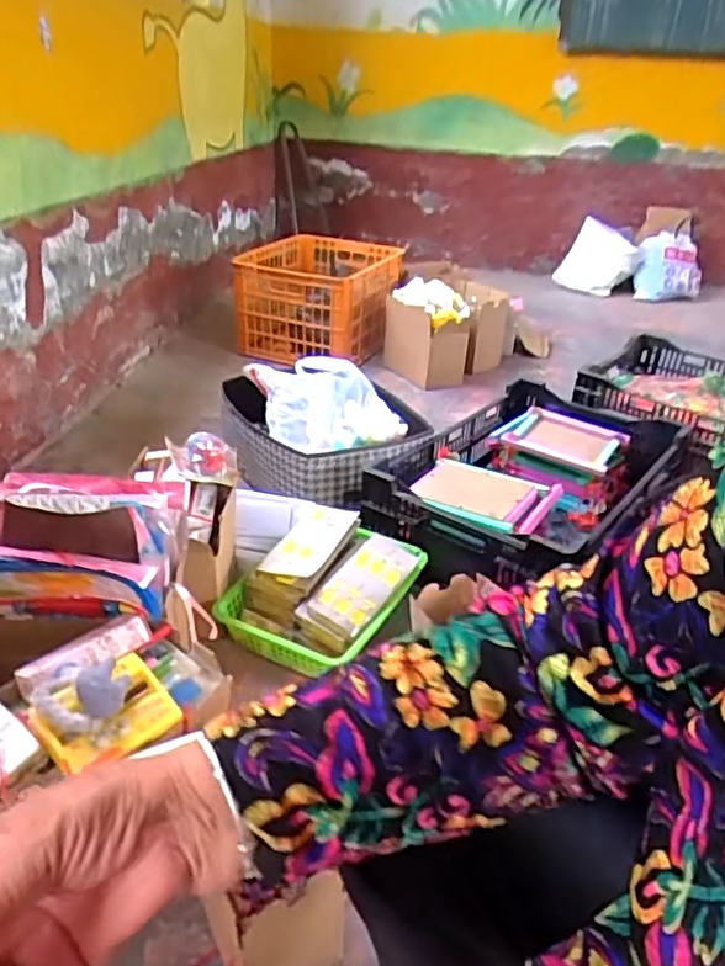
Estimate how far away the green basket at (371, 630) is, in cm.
113.6
